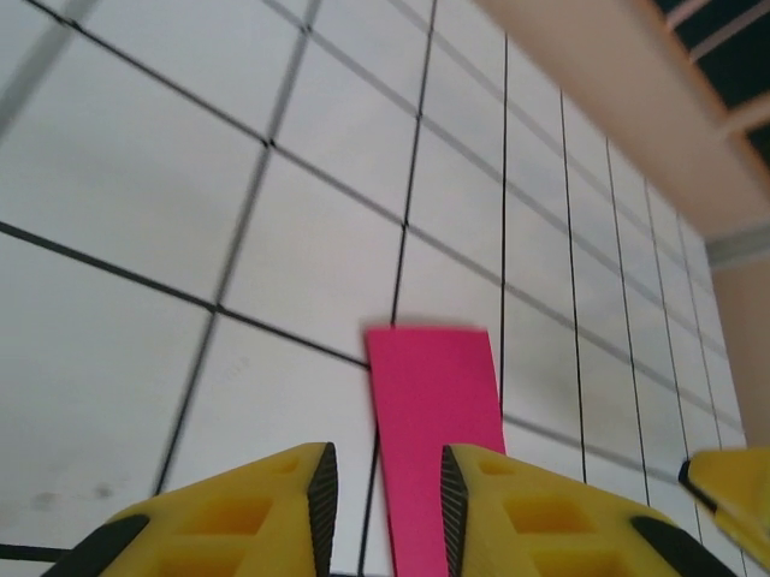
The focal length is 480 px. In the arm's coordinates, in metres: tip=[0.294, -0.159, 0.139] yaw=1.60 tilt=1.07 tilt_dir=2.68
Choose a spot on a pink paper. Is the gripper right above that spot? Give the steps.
Pink paper: at (434, 384)
Going straight down, the gripper lands at: (173, 482)
Gap right in the picture ≈ 0.139 m
Gap up in the picture ≈ 0.060 m
Picture right, in the arm's axes = (cos(yaw), sin(yaw)) = (cos(1.60), sin(1.60)) = (-0.029, 1.000)
Picture up, in the arm's axes = (-sin(yaw), cos(yaw)) = (-1.000, -0.029)
Move = gap right * picture right + gap up * picture up = 0.139 * (-0.029, 1.000) + 0.060 * (-1.000, -0.029) = (-0.064, 0.137) m
Target = tip + move = (0.294, -0.159) + (-0.064, 0.137) = (0.230, -0.022) m
Distance to move = sqrt((-0.064)^2 + 0.137^2) = 0.151 m
Lined up (within 0.02 m)? 0.151 >= 0.02, so no
